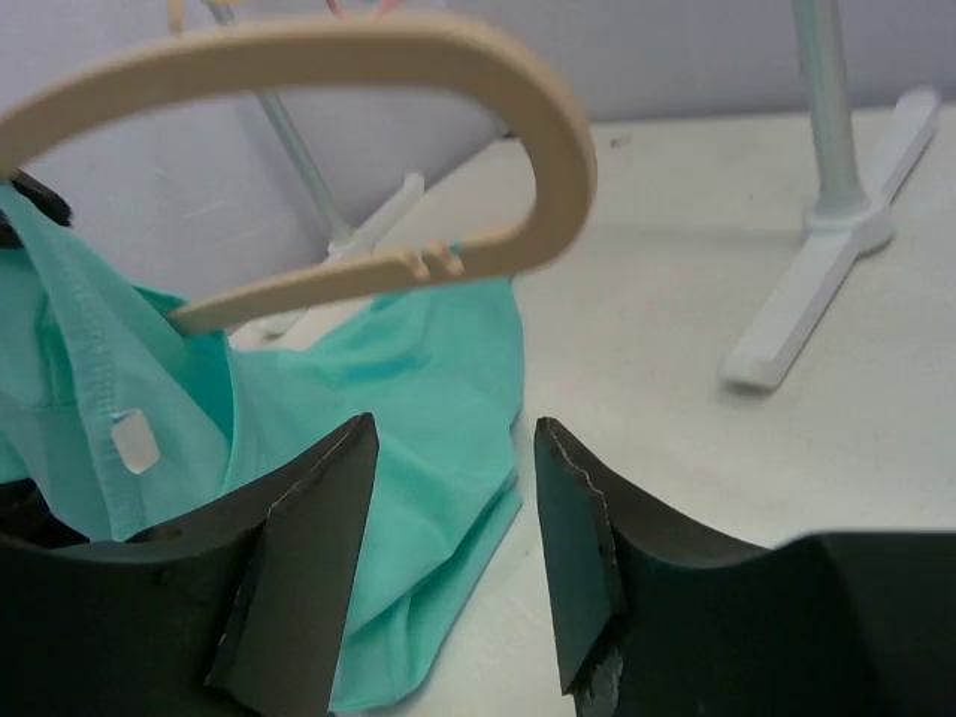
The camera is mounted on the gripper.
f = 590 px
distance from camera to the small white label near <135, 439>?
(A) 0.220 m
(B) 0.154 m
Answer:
A
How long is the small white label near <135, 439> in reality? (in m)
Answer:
0.023 m
